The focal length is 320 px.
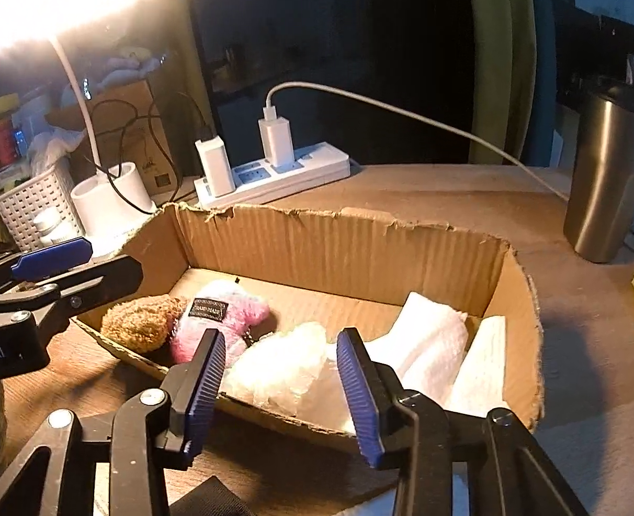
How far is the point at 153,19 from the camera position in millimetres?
331

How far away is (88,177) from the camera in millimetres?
341

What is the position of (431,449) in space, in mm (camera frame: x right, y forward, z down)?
(27, 59, 42)

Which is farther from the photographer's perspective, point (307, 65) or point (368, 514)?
point (307, 65)

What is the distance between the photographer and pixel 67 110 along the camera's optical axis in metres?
0.286

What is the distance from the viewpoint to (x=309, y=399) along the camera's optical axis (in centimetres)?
13.7

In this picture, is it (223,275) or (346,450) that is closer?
(346,450)

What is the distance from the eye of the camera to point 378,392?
8.2 centimetres

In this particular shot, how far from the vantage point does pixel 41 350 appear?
0.247ft

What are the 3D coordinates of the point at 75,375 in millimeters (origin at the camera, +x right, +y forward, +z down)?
(-193, 194, 99)

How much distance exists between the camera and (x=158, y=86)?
360 millimetres

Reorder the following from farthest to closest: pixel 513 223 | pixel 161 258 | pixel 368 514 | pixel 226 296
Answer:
1. pixel 513 223
2. pixel 161 258
3. pixel 226 296
4. pixel 368 514

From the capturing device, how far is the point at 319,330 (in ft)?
0.497

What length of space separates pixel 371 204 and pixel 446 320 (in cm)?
18.9

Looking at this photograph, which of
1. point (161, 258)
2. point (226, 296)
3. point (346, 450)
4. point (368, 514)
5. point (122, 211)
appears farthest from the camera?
point (122, 211)

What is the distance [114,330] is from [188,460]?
0.139 meters

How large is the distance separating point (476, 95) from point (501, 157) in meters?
0.185

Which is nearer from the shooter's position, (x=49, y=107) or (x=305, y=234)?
(x=305, y=234)

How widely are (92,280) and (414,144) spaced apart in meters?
0.825

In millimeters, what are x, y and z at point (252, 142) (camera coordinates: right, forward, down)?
(-126, 614, -235)

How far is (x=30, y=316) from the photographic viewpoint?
0.072 m

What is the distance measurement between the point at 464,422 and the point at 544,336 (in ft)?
0.567

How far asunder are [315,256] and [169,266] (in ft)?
0.421
